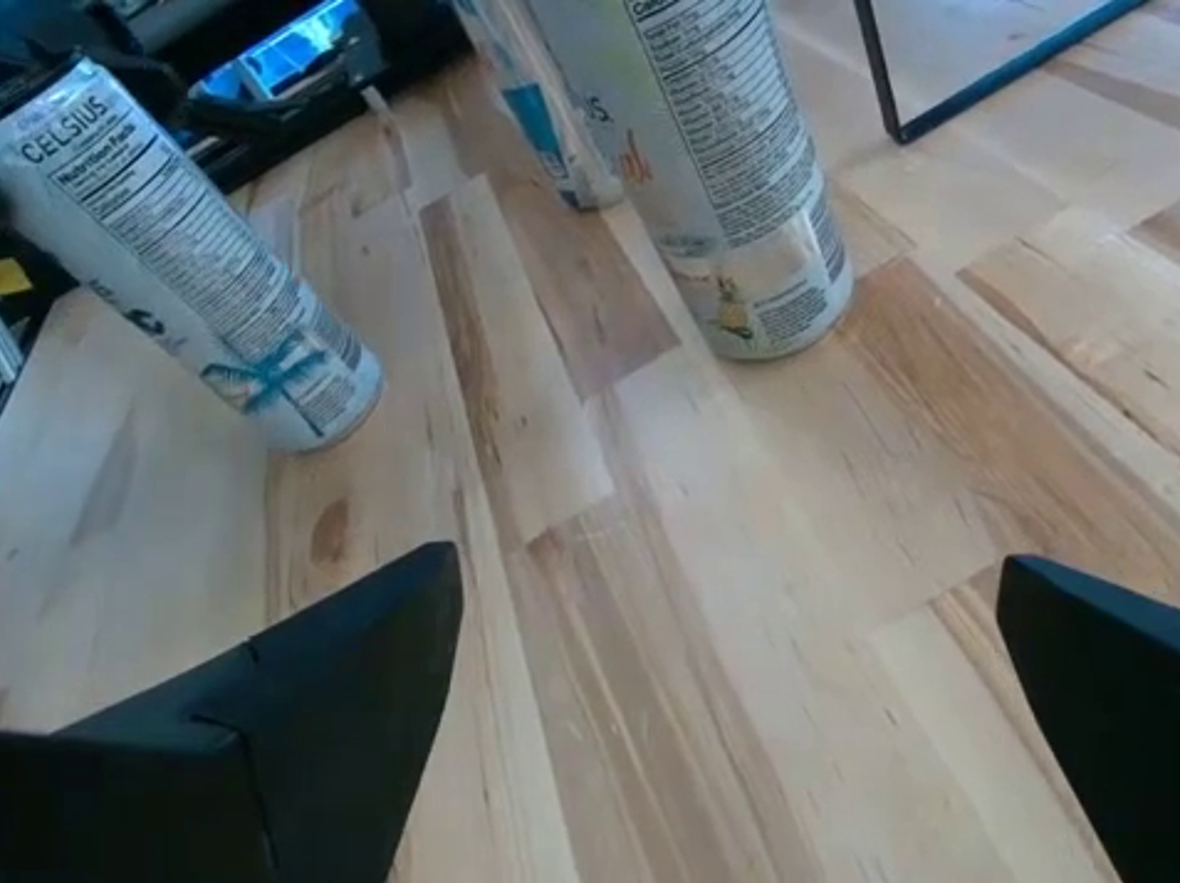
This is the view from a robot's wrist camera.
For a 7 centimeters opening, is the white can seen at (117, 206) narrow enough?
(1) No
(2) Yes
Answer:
(2)
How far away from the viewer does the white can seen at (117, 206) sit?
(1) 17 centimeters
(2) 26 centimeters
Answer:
(2)
